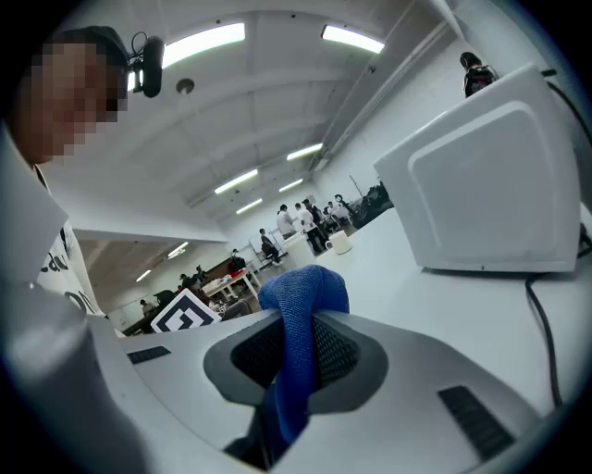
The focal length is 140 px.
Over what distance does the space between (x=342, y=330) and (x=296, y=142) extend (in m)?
5.155

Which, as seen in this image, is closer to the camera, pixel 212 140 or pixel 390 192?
pixel 390 192

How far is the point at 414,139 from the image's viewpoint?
0.472ft

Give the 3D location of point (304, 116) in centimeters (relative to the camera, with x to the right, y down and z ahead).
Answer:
(14.0, -337.3, 312.9)

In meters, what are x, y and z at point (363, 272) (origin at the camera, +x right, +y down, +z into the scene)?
(0.193, 0.102, 0.394)

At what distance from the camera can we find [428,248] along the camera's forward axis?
208 millimetres

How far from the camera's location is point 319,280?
0.106 meters

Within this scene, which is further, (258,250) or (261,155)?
(258,250)

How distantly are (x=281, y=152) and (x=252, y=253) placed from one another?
386.4cm

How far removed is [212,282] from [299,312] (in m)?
3.178

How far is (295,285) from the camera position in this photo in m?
0.101

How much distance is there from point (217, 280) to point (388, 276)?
122.81 inches

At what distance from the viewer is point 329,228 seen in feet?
15.934

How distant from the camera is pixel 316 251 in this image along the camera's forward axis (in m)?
4.143

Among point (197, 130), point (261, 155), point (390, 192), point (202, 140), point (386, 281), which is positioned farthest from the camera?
point (261, 155)

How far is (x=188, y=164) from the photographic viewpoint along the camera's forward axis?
8.549 feet

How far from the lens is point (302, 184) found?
5.591m

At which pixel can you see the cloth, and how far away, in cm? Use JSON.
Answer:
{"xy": [299, 332], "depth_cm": 8.6}
